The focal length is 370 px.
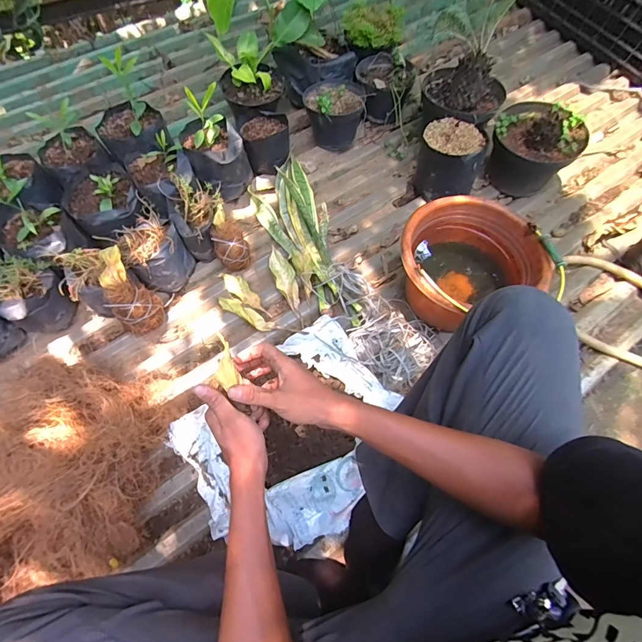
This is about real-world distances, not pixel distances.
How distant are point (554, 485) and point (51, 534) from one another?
0.690m

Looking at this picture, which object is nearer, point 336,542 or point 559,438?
point 559,438

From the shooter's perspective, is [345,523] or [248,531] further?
[345,523]

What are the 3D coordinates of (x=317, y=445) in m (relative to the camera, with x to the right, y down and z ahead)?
(-0.006, 0.216, 0.641)

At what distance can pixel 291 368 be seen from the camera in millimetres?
445

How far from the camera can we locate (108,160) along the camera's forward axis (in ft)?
2.825

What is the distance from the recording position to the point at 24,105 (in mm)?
1143

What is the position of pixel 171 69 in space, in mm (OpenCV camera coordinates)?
(-505, -851, 1233)

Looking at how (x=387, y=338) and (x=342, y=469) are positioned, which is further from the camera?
(x=387, y=338)

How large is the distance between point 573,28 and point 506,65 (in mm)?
301

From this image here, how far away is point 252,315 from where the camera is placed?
33.05 inches

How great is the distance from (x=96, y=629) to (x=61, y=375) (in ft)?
1.461

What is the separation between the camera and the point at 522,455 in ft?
1.235

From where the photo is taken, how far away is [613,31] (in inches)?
54.13

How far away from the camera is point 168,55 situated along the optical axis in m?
1.252

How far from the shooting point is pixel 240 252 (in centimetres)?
85.4

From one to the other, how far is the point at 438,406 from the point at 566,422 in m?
0.138

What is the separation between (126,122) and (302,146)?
48.6cm

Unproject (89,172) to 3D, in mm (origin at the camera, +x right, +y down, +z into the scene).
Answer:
(-534, -343, 840)

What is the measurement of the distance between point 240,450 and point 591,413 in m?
0.707

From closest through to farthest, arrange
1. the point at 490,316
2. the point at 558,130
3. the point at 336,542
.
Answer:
1. the point at 490,316
2. the point at 336,542
3. the point at 558,130

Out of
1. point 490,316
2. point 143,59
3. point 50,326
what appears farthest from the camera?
point 143,59

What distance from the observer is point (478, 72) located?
92.0 cm
